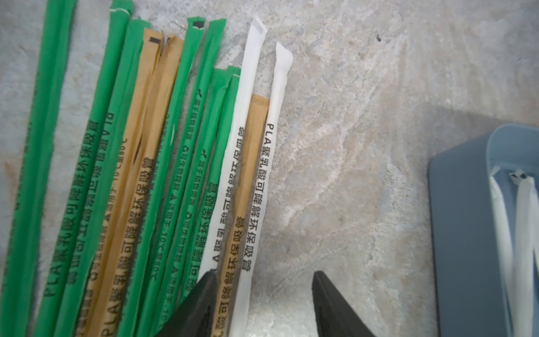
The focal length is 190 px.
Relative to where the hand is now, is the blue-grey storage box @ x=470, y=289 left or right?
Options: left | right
right
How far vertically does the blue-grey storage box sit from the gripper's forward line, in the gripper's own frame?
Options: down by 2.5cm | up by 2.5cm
down by 2.5cm
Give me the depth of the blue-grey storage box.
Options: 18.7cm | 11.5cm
11.5cm
